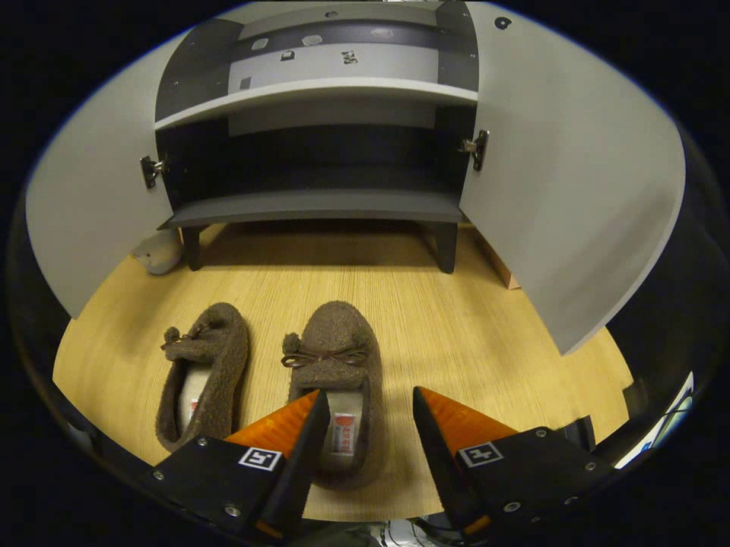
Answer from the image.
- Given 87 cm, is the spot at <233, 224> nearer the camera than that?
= yes
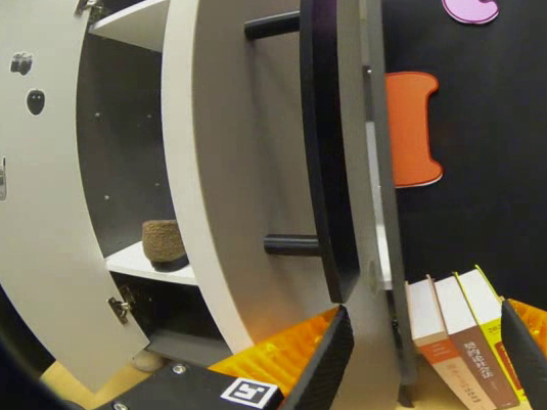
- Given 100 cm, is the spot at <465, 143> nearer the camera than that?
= yes
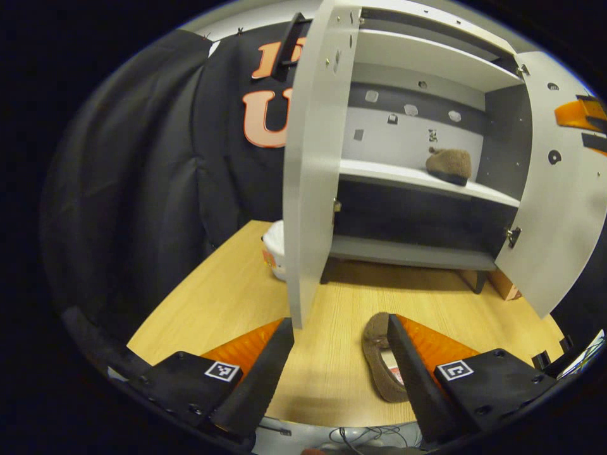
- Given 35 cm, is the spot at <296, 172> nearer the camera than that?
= yes
